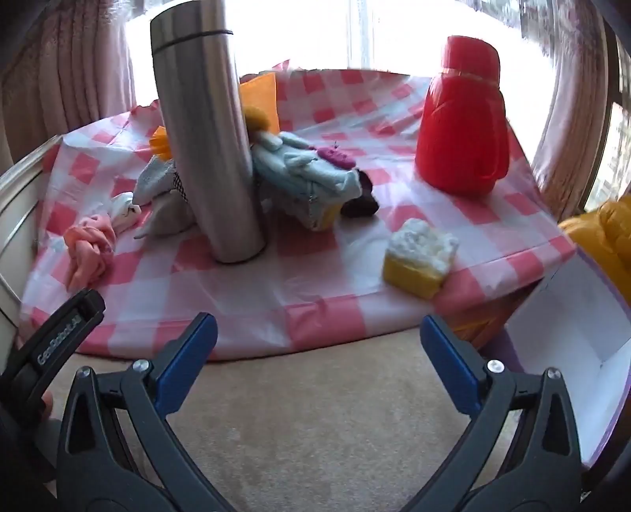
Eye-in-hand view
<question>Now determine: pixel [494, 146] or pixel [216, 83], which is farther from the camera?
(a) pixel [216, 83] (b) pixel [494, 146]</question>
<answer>(b)</answer>
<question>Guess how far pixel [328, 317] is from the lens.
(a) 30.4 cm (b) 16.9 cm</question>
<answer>(b)</answer>
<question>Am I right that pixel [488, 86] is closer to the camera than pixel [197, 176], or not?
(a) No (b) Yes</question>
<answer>(a)</answer>
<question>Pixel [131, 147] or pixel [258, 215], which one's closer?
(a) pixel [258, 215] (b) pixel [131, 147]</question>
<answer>(a)</answer>
